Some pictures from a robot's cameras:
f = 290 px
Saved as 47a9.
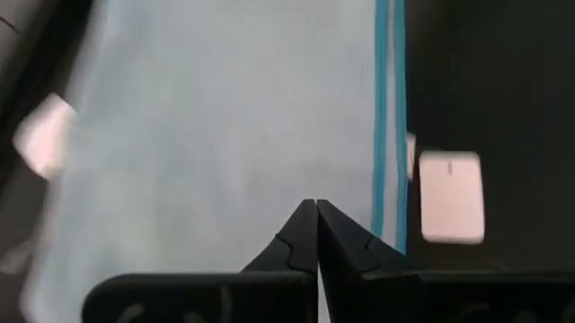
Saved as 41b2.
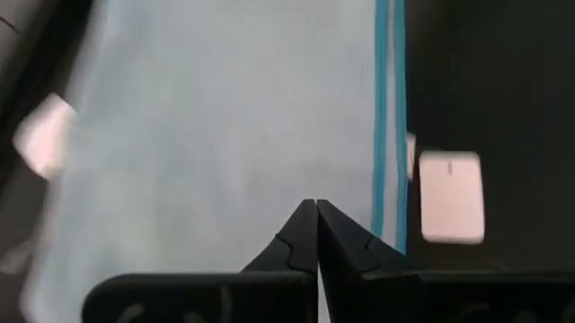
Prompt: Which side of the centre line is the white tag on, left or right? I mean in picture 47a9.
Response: Right.

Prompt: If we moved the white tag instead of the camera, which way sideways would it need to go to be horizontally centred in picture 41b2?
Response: Left.

